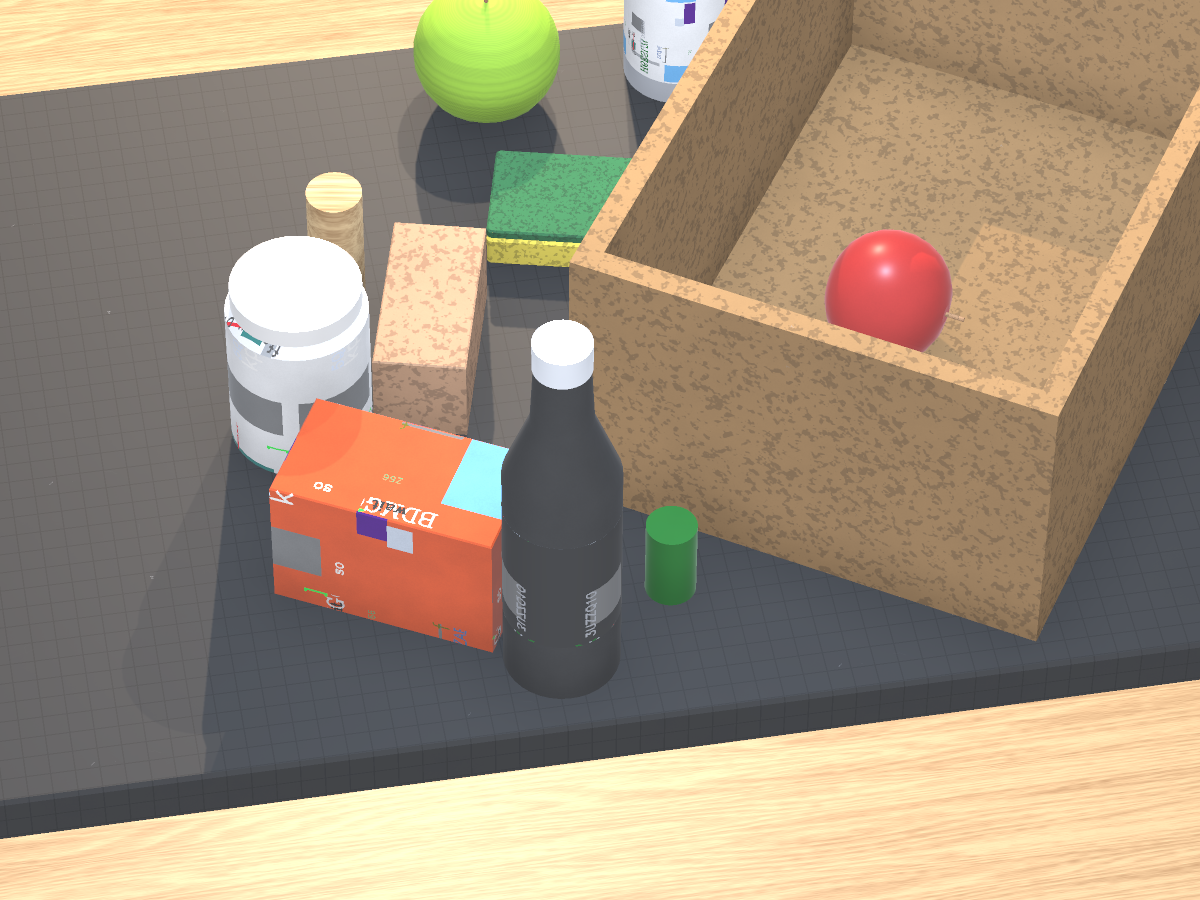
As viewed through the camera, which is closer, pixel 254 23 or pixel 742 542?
pixel 742 542

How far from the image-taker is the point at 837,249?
3077 mm

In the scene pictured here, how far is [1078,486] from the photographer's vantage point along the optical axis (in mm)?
2875

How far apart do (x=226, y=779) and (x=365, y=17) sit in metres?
1.440

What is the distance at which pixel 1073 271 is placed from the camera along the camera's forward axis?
306.7 centimetres

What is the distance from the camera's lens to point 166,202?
10.175ft

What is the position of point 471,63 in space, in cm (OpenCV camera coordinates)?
(-7.0, -21.0, 309.1)

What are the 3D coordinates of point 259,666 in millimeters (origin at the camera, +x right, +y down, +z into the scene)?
(-173, 110, 2881)

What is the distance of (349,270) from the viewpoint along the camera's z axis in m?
2.909

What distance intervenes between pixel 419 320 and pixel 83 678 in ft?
0.873

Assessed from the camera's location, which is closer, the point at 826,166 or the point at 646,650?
the point at 646,650

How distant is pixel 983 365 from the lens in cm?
302.0

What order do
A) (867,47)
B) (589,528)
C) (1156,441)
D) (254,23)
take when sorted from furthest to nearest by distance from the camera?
1. (254,23)
2. (867,47)
3. (1156,441)
4. (589,528)

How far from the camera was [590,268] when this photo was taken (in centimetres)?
283.4

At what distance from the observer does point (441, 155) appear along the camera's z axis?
10.259ft

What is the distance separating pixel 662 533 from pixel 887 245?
21.6cm

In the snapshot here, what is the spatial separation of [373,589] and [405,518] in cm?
5.9
